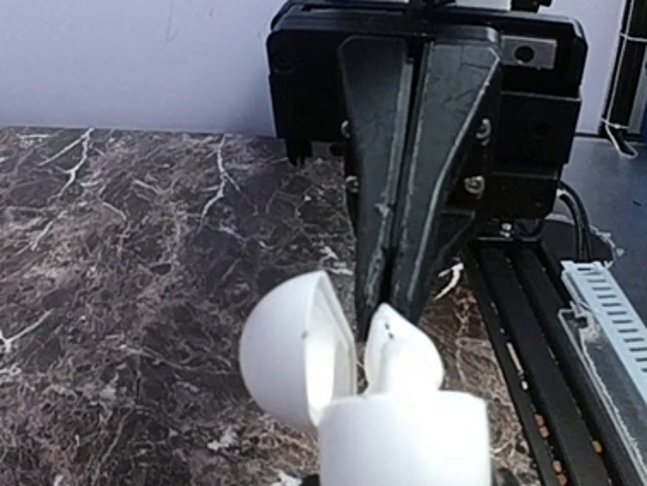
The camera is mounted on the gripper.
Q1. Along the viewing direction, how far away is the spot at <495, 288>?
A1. Roughly 44.5 centimetres

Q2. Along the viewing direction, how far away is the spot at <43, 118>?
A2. Roughly 76.9 centimetres

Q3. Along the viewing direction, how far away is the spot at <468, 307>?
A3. Roughly 42.2 centimetres

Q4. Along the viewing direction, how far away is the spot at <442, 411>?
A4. Roughly 7.1 centimetres

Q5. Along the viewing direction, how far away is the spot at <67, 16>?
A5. Roughly 69.3 centimetres

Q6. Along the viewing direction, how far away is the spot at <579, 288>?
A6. Roughly 44.1 centimetres

